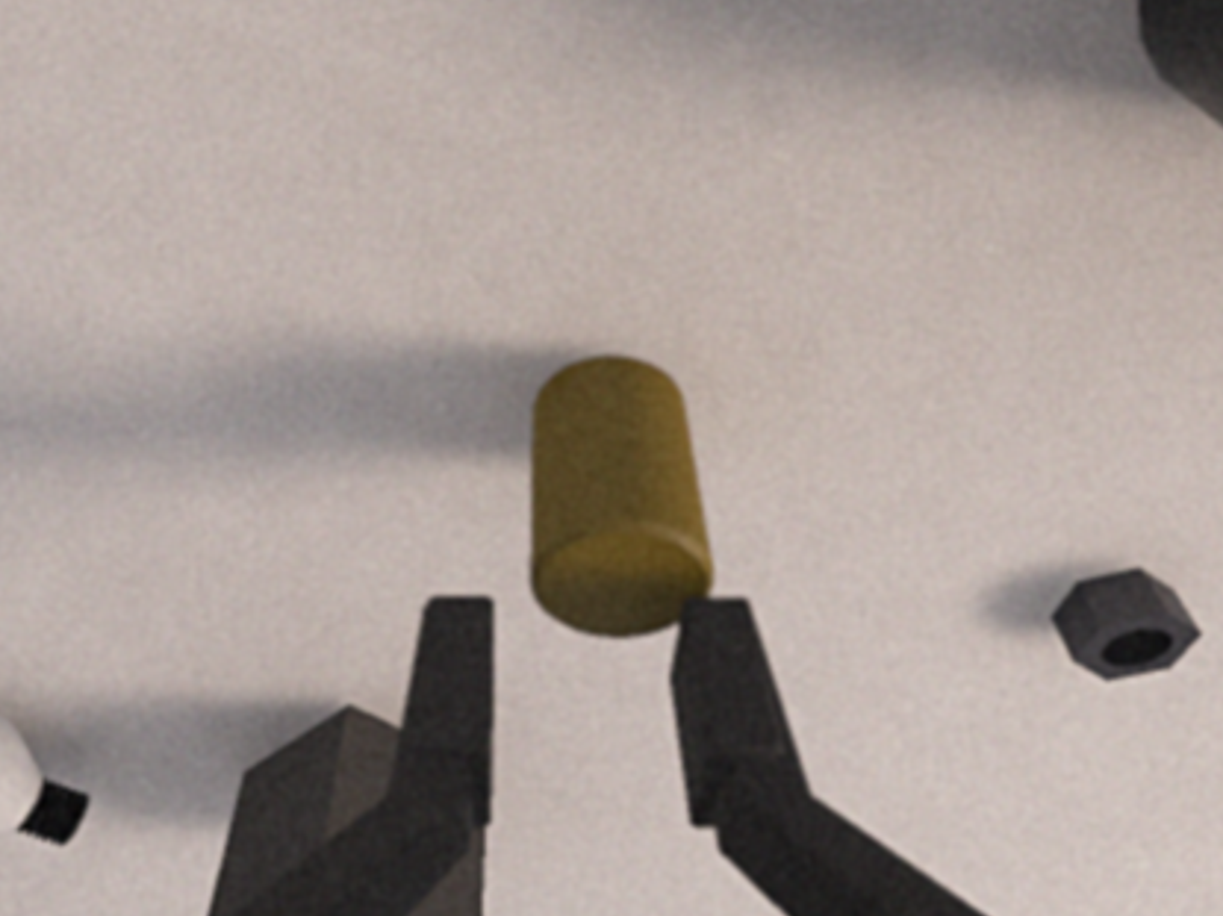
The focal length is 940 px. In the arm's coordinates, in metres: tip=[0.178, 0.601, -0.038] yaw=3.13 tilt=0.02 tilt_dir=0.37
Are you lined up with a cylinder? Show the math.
Cylinder: pixel (614, 499)
Where the gripper would land: (584, 618)
Error right in the picture ≈ 0.003 m
Error up in the picture ≈ 0.019 m
Picture right, in the arm's axes = (cos(yaw), sin(yaw)) = (cos(3.13), sin(3.13)) = (-1.000, 0.012)
Picture up, in the arm's axes = (-sin(yaw), cos(yaw)) = (-0.012, -1.000)
Move = error right × picture right + error up × picture up = 0.003 × (-1.000, 0.012) + 0.019 × (-0.012, -1.000) = (-0.003, -0.019) m
New position = tip + move = (0.178, 0.601) + (-0.003, -0.019) = (0.175, 0.582) m
Length of the move = √((-0.003)² + (-0.019)²) = 0.019 m
Lined up (within 0.02 m)? 0.019 < 0.02, so yes
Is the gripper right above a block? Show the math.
Block: pixel (313, 808)
Where the gripper would land: (584, 618)
Error right in the picture ≈ -0.051 m
Error up in the picture ≈ -0.085 m
Picture right, in the arm's axes = (cos(yaw), sin(yaw)) = (cos(3.13), sin(3.13)) = (-1.000, 0.012)
Picture up, in the arm's axes = (-sin(yaw), cos(yaw)) = (-0.012, -1.000)
Move = error right × picture right + error up × picture up = -0.051 × (-1.000, 0.012) + (-0.085) × (-0.012, -1.000) = (0.052, 0.084) m
New position = tip + move = (0.178, 0.601) + (0.052, 0.084) = (0.230, 0.685) m
Length of the move = √(0.052² + 0.084²) = 0.099 m
Lined up (within 0.02 m)? 0.099 ≥ 0.02, so no
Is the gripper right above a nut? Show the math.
Nut: pixel (1121, 611)
Where the gripper would land: (584, 618)
Error right in the picture ≈ 0.099 m
Error up in the picture ≈ -0.032 m
Picture right, in the arm's axes = (cos(yaw), sin(yaw)) = (cos(3.13), sin(3.13)) = (-1.000, 0.012)
Picture up, in the arm's axes = (-sin(yaw), cos(yaw)) = (-0.012, -1.000)
Move = error right × picture right + error up × picture up = 0.099 × (-1.000, 0.012) + (-0.032) × (-0.012, -1.000) = (-0.099, 0.033) m
New position = tip + move = (0.178, 0.601) + (-0.099, 0.033) = (0.079, 0.634) m
Length of the move = √((-0.099)² + 0.033²) = 0.104 m
Lined up (within 0.02 m)? 0.104 ≥ 0.02, so no
